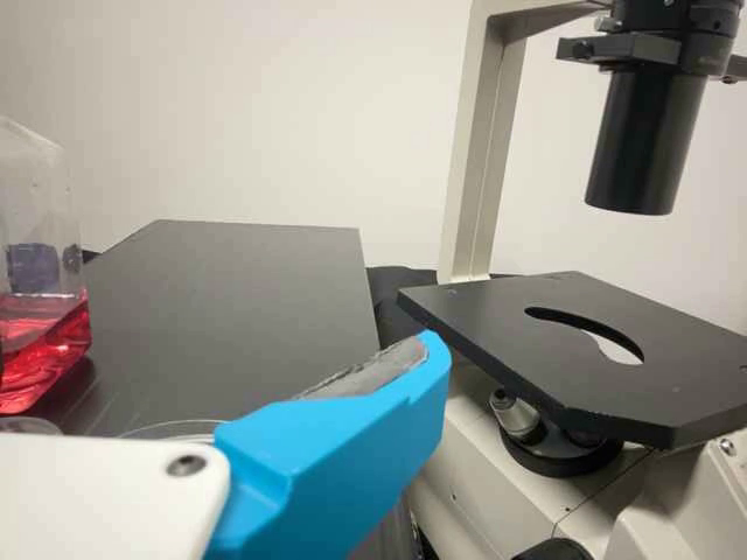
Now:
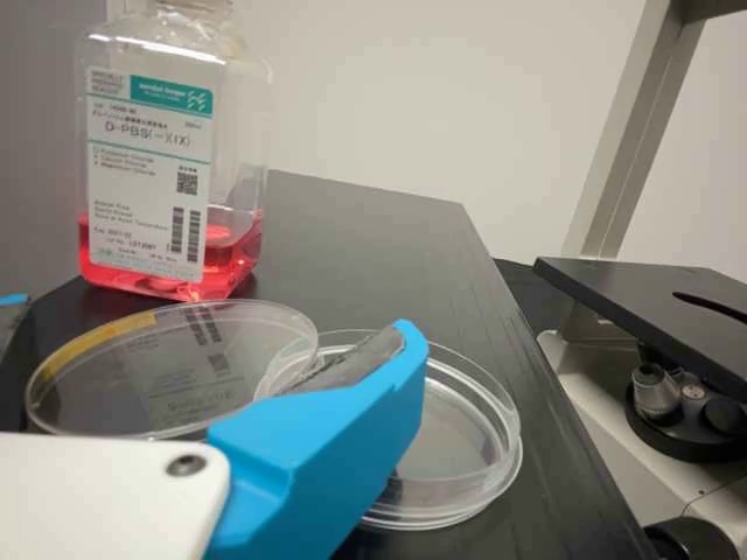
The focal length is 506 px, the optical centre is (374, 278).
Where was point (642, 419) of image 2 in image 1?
[511, 439]
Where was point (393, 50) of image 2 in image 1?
[284, 77]
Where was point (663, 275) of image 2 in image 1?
[524, 289]
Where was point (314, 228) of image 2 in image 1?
[181, 285]
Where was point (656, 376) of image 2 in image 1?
[509, 399]
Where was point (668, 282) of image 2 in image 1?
[526, 297]
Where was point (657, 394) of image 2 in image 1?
[515, 416]
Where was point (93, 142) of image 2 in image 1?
out of view
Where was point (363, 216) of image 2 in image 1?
[242, 261]
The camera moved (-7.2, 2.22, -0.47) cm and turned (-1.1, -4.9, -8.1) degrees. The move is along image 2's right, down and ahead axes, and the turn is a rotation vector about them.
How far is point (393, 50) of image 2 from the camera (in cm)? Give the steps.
Match in image 1: (284, 77)
Lens distortion: small
Without the rotation = (284, 77) rotated by (1.1, 4.9, 8.1) degrees = (357, 60)
Disparity in x = 357 − 393 = -36 px
Pixels from centre = 357 − 374 = -17 px
Depth = (focal length × move right − pixels from centre × move ahead) / disparity = (506 × (-7.2) − (-17) × (-0.47)) / (-36) = (-3643.2 − 7.99) / (-36) = -3651.19 / (-36) = 101.4 cm
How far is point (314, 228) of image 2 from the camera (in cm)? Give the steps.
Match in image 1: (181, 285)
Lens distortion: small
Without the rotation = (181, 285) rotated by (1.1, 4.9, 8.1) degrees = (230, 252)
Disparity in x = 230 − 314 = -84 px
Pixels from centre = 230 − 374 = -144 px
Depth = (focal length × move right − pixels from centre × move ahead) / disparity = (506 × (-7.2) − (-144) × (-0.47)) / (-84) = (-3643.2 − 67.68) / (-84) = -3710.88 / (-84) = 44.2 cm
